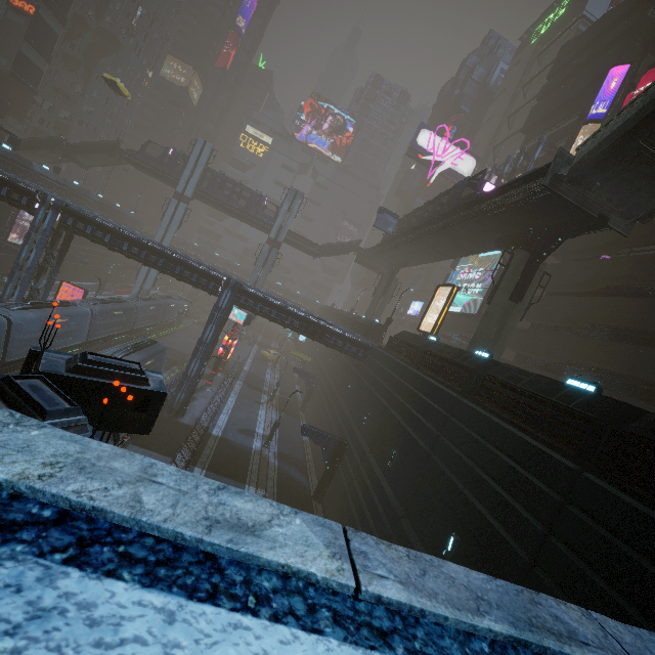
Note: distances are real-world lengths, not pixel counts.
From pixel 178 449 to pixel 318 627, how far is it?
25.0 m

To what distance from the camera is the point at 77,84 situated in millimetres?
63594

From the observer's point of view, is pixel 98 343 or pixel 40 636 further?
pixel 98 343

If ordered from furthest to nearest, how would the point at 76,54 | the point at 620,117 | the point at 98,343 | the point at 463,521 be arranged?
the point at 76,54, the point at 98,343, the point at 620,117, the point at 463,521

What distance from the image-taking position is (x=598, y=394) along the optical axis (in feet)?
32.8

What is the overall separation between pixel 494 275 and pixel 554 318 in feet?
33.5

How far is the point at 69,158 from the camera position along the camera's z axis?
4522cm

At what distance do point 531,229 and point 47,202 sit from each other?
3322 centimetres

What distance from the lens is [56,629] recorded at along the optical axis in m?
0.62

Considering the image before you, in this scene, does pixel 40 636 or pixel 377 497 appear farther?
pixel 377 497

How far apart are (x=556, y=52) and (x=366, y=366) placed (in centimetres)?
6418

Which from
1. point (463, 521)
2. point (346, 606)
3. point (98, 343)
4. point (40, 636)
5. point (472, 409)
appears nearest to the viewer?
point (40, 636)

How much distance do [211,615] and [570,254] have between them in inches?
1337

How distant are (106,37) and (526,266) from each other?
3358 inches

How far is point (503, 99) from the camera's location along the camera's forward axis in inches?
2596

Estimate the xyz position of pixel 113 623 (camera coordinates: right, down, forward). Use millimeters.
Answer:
(-441, 610, 674)

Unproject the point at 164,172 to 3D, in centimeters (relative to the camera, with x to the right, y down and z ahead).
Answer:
(-2333, -2216, 4681)

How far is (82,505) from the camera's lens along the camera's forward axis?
866 mm

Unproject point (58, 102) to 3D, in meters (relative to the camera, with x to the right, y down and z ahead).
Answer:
(-50.83, -42.51, 61.97)

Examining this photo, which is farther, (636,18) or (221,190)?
(221,190)

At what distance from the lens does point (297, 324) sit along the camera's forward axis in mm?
26906

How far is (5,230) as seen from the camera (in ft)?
119

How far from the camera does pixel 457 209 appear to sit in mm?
24578
